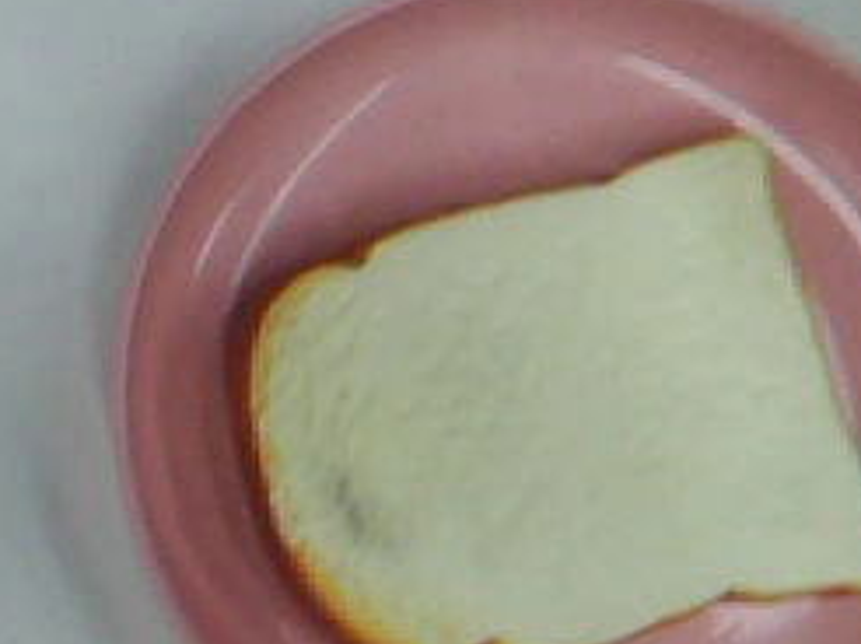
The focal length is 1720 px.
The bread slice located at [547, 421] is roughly 5.1 inches across.
